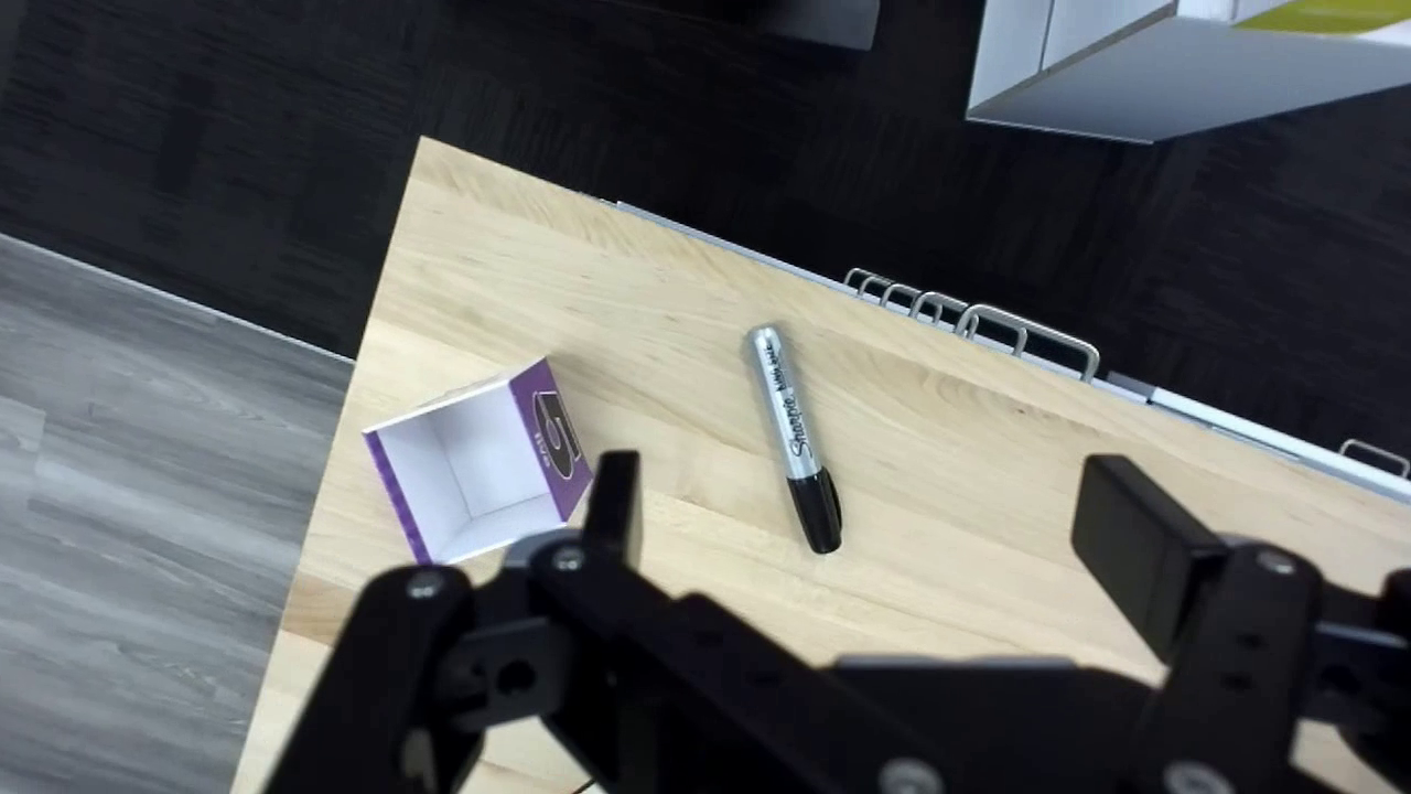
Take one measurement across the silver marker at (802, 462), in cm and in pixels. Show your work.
Actual size ~ 13.9 cm
Edge pixels: (756, 328), (833, 552)
Size in pixels = sqrt((833 - 756)**2 + (552 - 328)**2) = 237 px
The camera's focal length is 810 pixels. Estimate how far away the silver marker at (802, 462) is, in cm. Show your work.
Distance from the camera = focal length * actual size / size in pixels = 810 * 13.9 / 237 = 47.5 cm
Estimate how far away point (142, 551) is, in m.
1.507
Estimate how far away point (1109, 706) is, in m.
0.091
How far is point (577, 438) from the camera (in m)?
0.485
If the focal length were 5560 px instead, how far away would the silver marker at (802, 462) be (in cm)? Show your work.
Distance from the camera = focal length * actual size / size in pixels = 5560 * 13.9 / 237 = 326.1 cm
